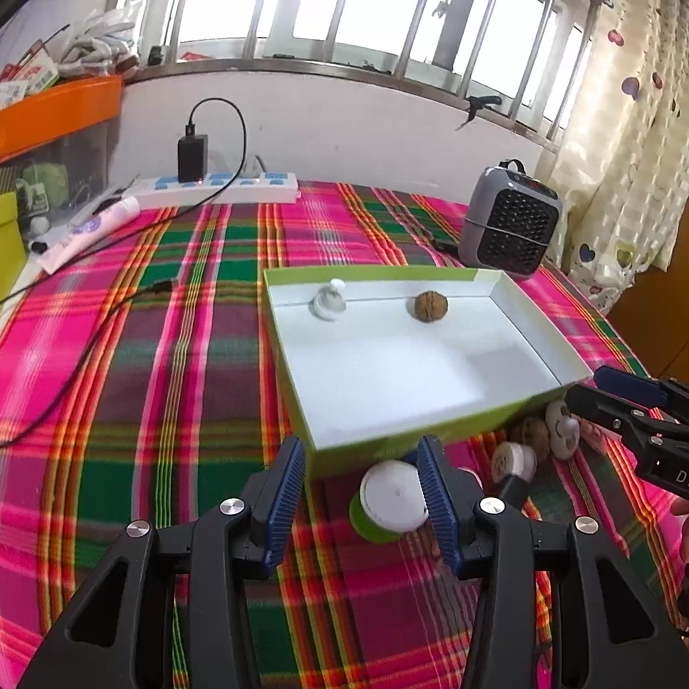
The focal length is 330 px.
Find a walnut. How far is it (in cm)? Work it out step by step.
Pixel: (429, 307)
Opposite edges: (414, 306), (447, 306)
Size in the image = 447 − 414 = 33 px
Real size ≈ 2.8 cm
Depth = focal length × real size ÷ size in the image = 330 × 2.8 ÷ 33 = 28.0 cm
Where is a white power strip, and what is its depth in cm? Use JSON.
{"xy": [273, 187], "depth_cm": 37.9}
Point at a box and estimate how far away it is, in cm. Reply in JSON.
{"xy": [376, 379], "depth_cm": 21.9}
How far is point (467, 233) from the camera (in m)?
0.34
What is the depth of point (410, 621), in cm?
11.9
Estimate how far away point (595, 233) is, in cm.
61.5
